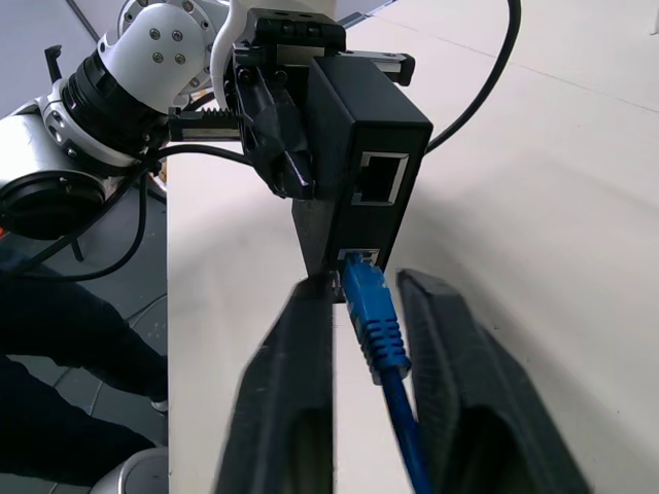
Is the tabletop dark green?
No, it's a pale off-white.
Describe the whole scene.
A robot arm on the far side holds a black device over a pale table, and a blue cable reaches one of its ports from between the dark, blurry gripper fingers in the foreground. Black cables loop around the arm. At the lower left, beyond the table edge, someone's dark-clothed legs can be seen above a grey floor.
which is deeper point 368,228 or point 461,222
point 461,222
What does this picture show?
A robot gripper holds a black box with network-style ports while a blue Ethernet cable is lined up with one of them.
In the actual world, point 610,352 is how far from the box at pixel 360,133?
16.7 cm
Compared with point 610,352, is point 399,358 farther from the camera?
nope
